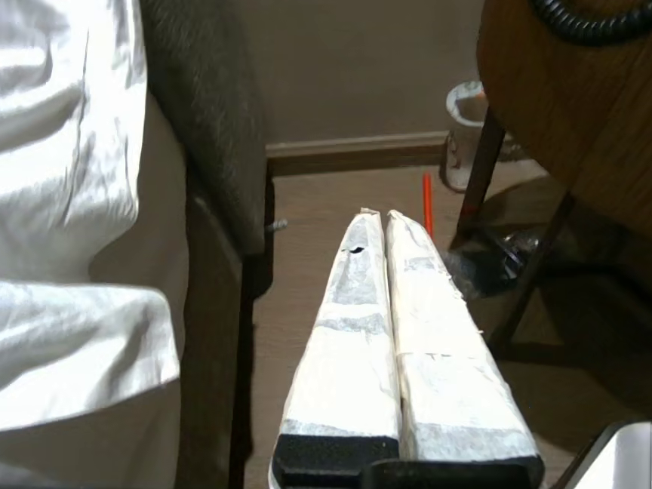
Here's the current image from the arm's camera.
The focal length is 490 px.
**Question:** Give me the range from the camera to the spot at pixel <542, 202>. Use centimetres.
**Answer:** 89.5cm

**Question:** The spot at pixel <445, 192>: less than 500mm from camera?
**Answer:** No

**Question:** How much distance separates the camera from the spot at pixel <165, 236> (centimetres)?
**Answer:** 43.8cm

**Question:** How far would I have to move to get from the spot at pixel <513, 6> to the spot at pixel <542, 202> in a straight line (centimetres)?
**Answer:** 63.5cm

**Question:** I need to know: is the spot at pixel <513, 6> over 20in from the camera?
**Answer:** No

